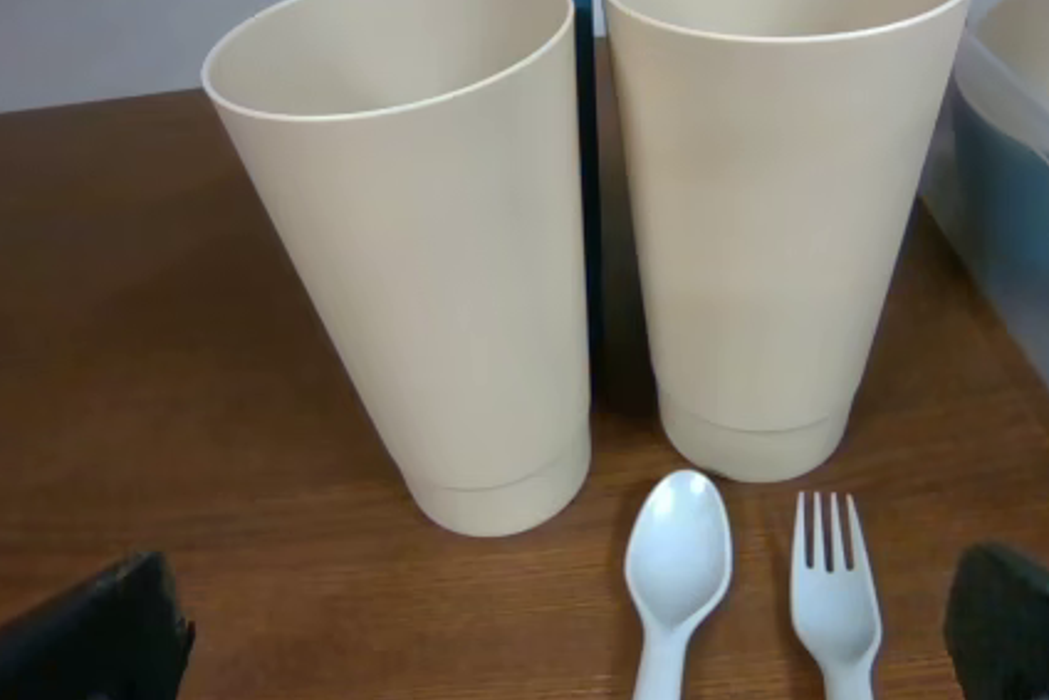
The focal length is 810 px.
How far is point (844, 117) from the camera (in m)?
0.182
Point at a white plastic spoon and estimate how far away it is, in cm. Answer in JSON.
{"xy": [679, 550], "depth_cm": 25.7}
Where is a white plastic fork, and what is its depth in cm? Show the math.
Position in the image: (832, 580)
Opposite edges: (795, 620), (879, 620)
Span in the image = 879 − 795 = 84 px
Physical span ≈ 2.4 cm
Distance = focal length × physical span / span in the image = 810 × 2.4 / 84 = 23.1 cm
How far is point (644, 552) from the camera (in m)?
0.257
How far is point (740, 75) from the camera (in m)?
0.177
